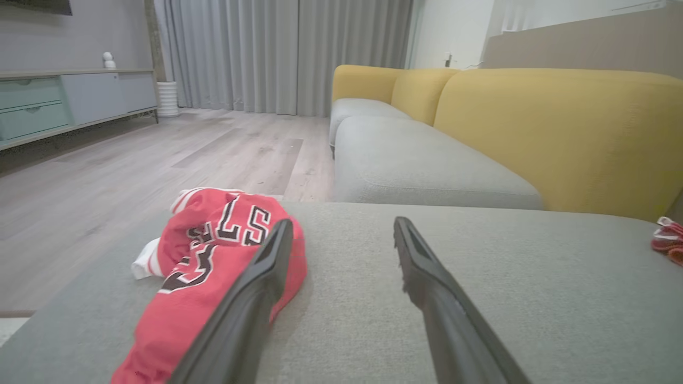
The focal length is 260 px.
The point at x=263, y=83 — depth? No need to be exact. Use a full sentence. The point at x=263, y=83 appears at a camera distance of 355 centimetres.
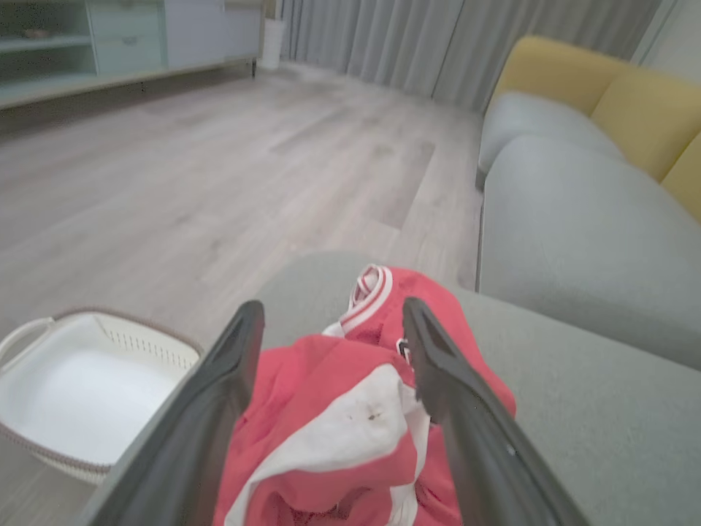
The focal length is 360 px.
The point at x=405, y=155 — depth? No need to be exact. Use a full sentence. The point at x=405, y=155 appears at a camera distance of 207 centimetres.
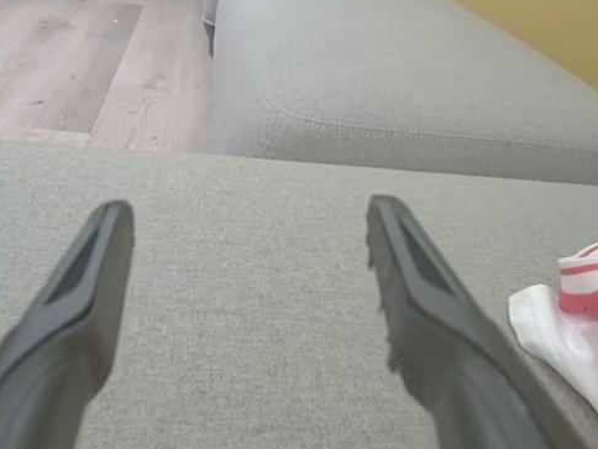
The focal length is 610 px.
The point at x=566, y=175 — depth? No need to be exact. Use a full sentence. The point at x=566, y=175 appears at a camera distance of 75 centimetres.
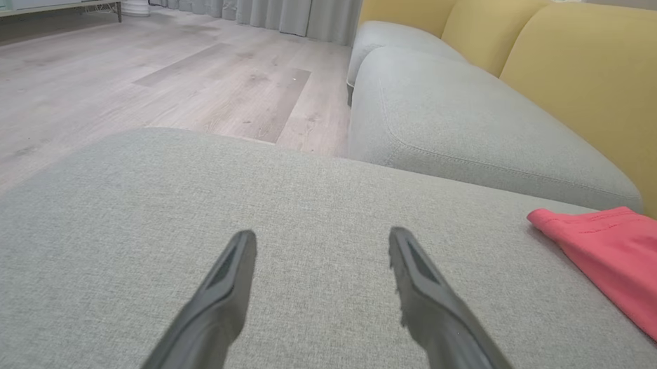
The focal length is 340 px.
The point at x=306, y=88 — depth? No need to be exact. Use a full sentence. The point at x=306, y=88 appears at a camera distance of 203 centimetres.
